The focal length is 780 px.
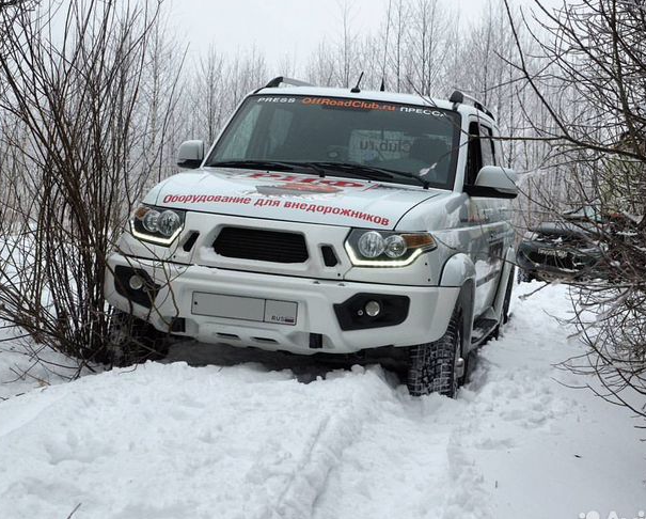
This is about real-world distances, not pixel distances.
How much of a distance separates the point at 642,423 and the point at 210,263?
2622 mm

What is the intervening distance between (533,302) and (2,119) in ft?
26.7

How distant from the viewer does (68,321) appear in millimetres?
5006

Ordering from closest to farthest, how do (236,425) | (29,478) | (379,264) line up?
(29,478), (236,425), (379,264)

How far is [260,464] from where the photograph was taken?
9.71 feet

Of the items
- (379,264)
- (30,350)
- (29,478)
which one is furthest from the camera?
(30,350)

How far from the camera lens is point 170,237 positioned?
4.44m

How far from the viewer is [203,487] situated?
9.14ft

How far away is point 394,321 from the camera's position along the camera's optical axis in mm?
4220

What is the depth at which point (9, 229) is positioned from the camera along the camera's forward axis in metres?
5.45

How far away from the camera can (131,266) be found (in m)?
4.44

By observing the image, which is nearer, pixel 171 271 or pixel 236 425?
pixel 236 425

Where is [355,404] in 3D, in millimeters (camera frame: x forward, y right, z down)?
(3832, 157, 709)

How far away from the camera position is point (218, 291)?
4.30 metres

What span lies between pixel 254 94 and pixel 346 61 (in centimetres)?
2325

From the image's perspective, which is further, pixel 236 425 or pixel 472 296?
pixel 472 296

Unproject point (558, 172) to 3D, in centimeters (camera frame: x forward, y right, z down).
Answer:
(469, 142, -52)

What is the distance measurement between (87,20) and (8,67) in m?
0.57

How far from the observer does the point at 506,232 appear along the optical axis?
22.8ft

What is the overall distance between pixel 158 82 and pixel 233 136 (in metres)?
23.4

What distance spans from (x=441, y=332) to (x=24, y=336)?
279 cm

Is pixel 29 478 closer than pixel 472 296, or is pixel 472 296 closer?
pixel 29 478

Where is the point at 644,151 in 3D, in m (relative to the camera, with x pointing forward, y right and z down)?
(3.40, 1.40, -0.47)
